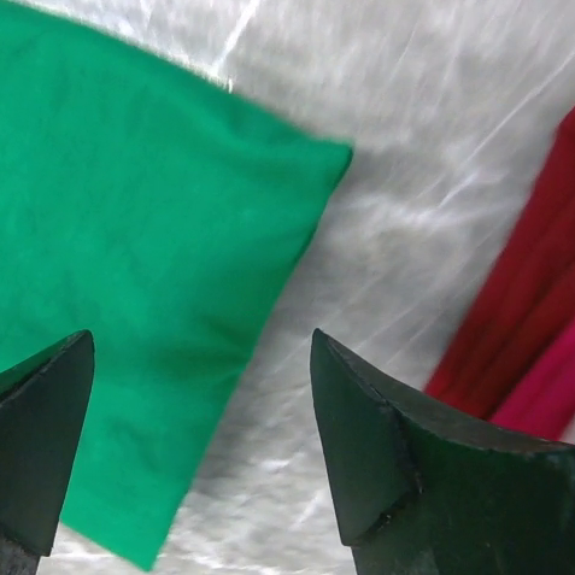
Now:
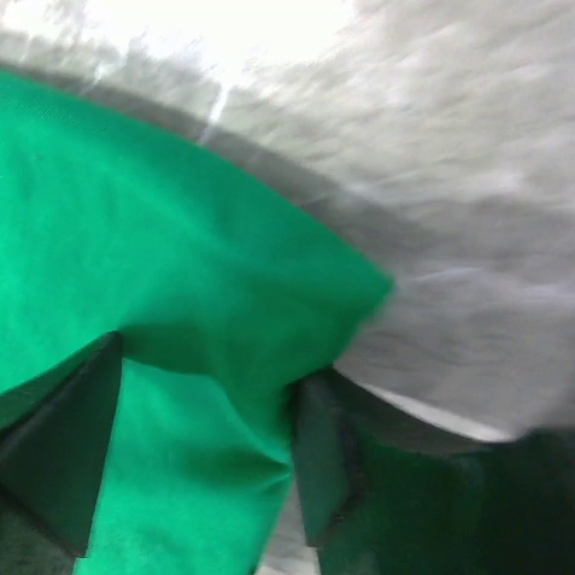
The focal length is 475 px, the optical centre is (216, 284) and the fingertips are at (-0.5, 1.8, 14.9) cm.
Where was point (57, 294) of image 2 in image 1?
[63, 196]
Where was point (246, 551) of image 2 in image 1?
[200, 437]
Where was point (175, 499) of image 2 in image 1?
[144, 389]
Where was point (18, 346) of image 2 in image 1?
[10, 251]
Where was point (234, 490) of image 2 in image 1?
[196, 380]
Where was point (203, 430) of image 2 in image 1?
[173, 328]
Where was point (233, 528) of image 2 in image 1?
[193, 416]
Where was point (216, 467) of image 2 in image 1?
[182, 360]
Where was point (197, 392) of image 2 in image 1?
[173, 296]
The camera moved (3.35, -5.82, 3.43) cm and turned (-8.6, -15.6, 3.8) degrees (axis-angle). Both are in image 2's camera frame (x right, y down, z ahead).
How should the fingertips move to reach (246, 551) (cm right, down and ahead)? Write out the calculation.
Match in image 1: (200, 437)
Lens distortion: small
Corrected for the turn = (200, 437) rotated by (8.6, 15.6, -3.8) degrees = (338, 361)
Disparity in y = 361 - 551 = -190 px
Pixels from centre = 361 - 284 = 77 px
Depth = (focal length * move down - pixels from centre * move ahead) / disparity = (475 * (-5.82) - 77 * 3.43) / (-190) = (-2764.5 - 264.11) / (-190) = -3028.61 / (-190) = 15.9 cm
Right of the camera = (x - centre x) * depth / focal length = (246 - 216) * 15.9 / 475 = 1.0 cm
Down from the camera = (y - centre y) * depth / focal length = (551 - 284) * 15.9 / 475 = 8.9 cm
Offset = (right, down, depth) - fingertips = (1.0, 8.9, 15.9) - (-0.5, 1.8, 14.9) = (1.5, 7.1, 1.0) cm
Would the fingertips close on that exact spot? no
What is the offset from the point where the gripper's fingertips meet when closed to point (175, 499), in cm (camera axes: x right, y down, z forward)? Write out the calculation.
Match in image 1: (144, 389)
Lens distortion: small
Corrected for the turn = (144, 389) rotated by (8.6, 15.6, -3.8) degrees = (279, 316)
Disparity in y = 316 - 499 = -183 px
Pixels from centre = 316 - 284 = 32 px
Depth = (focal length * move down - pixels from centre * move ahead) / disparity = (475 * (-5.82) - 32 * 3.43) / (-183) = (-2764.5 - 109.76) / (-183) = -2874.26 / (-183) = 15.7 cm
Right of the camera = (x - centre x) * depth / focal length = (175 - 216) * 15.7 / 475 = -1.4 cm
Down from the camera = (y - centre y) * depth / focal length = (499 - 284) * 15.7 / 475 = 7.1 cm
Offset = (right, down, depth) - fingertips = (-1.4, 7.1, 15.7) - (-0.5, 1.8, 14.9) = (-0.9, 5.3, 0.8) cm
Would the fingertips close on that exact spot? no
